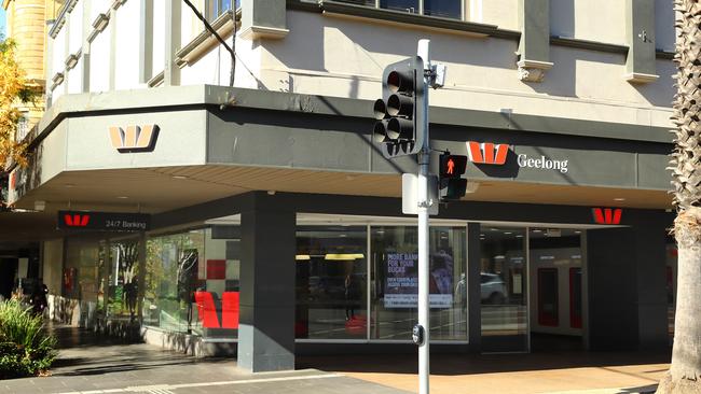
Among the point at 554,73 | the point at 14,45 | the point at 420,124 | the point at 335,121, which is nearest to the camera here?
the point at 420,124

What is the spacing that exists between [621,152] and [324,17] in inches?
248

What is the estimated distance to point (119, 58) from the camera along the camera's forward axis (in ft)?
74.8

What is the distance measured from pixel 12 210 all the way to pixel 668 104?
55.3 feet

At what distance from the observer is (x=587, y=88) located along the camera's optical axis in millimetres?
17188

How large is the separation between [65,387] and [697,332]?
1007 cm

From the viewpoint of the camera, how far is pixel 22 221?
26594 millimetres

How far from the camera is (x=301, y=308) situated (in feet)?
59.9

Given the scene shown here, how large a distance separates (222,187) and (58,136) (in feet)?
10.1

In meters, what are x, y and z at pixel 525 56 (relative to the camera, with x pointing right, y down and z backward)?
(3.50, -2.81, -16.30)

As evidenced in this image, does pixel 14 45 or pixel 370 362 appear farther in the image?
pixel 14 45

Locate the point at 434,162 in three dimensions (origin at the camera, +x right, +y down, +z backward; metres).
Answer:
(1.04, -0.43, -10.11)

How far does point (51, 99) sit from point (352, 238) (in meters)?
20.3

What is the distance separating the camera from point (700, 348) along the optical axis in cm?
1143

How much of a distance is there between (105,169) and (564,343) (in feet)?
44.3

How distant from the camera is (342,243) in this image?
18.4 meters

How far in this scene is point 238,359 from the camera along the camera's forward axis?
1598 centimetres

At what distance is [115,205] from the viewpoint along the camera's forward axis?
19156mm

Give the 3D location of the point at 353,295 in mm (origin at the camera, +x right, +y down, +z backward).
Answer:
(61, 2229, -18438)

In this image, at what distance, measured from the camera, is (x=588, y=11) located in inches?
688

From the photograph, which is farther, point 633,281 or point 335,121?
point 633,281

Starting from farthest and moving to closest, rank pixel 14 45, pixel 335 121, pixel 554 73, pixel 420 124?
pixel 14 45 → pixel 554 73 → pixel 335 121 → pixel 420 124

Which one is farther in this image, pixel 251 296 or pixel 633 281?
pixel 633 281
